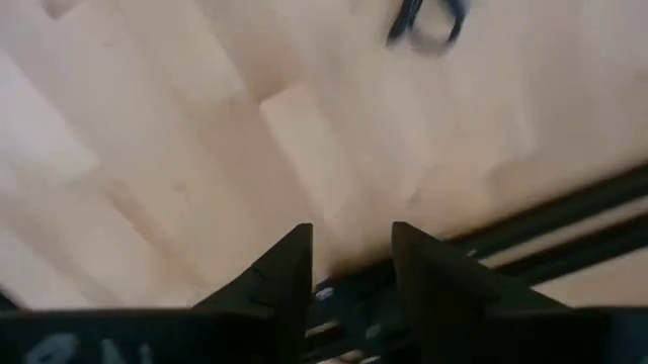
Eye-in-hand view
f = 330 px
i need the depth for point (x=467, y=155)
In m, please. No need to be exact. roughly 0.27 metres
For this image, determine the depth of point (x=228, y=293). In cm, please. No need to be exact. roughly 6 centimetres
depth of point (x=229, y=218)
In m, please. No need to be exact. roughly 0.29 metres
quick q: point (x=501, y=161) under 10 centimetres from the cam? no
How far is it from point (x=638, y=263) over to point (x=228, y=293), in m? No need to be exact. roughly 0.41 metres
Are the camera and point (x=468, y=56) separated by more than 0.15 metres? yes
